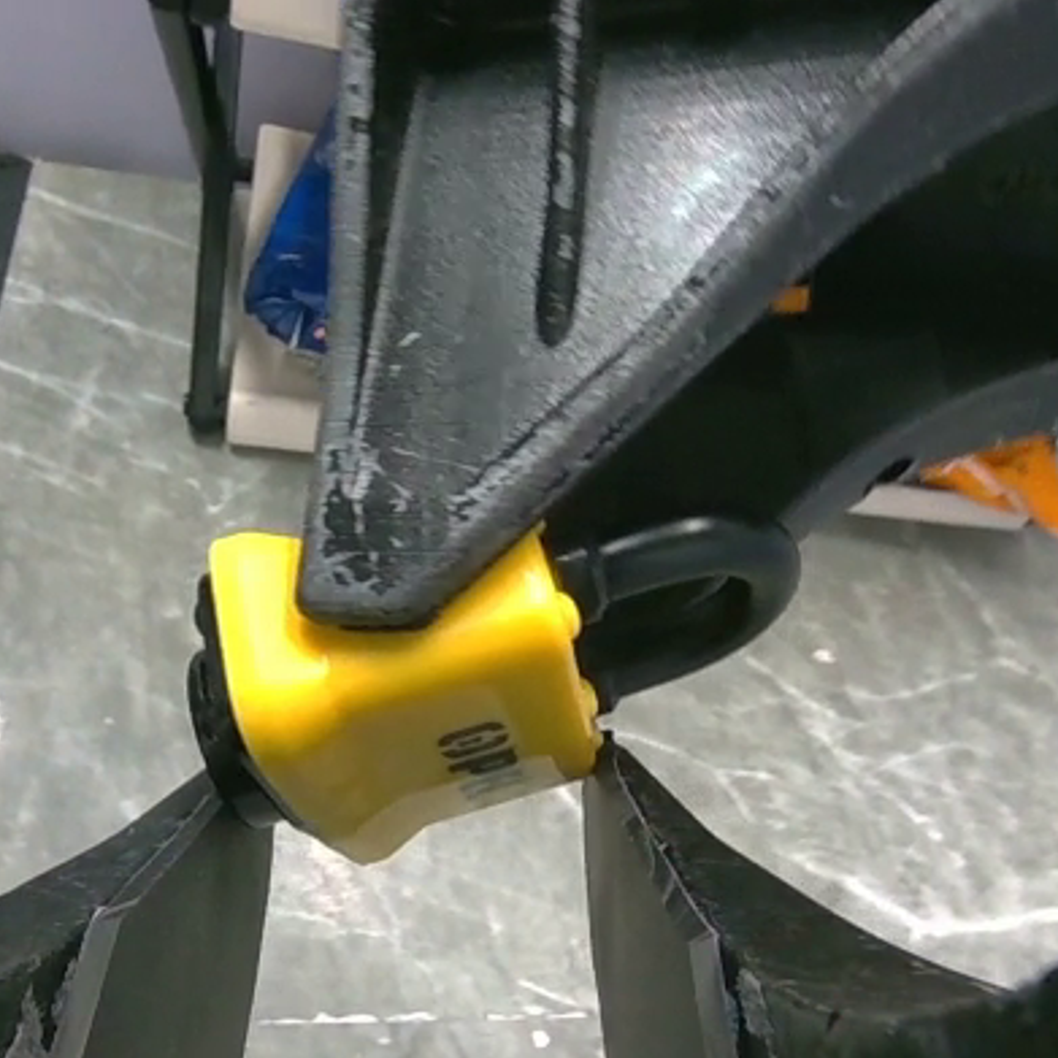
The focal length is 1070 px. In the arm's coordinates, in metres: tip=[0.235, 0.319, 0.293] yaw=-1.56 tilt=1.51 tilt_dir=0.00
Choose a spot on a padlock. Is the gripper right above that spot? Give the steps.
Padlock: at (404, 707)
Where the gripper would land: (425, 772)
Offset right in the picture: about -0.010 m
Offset up in the picture: about -0.016 m (measured parallel to the ground, though from here the point appears above the landing spot)
Picture right, in the arm's axes = (cos(yaw), sin(yaw)) = (cos(-1.56), sin(-1.56)) = (0.011, -1.000)
Picture up, in the arm's axes = (-sin(yaw), cos(yaw)) = (1.000, 0.011)
Move = offset right * picture right + offset up * picture up = -0.010 * (0.011, -1.000) + (-0.016) * (1.000, 0.011) = (-0.016, 0.010) m
Goal = tip + move = (0.235, 0.319) + (-0.016, 0.010) = (0.219, 0.329) m
Distance to move = sqrt((-0.016)^2 + 0.010^2) = 0.019 m
Lined up (within 0.02 m)? 0.019 < 0.02, so yes
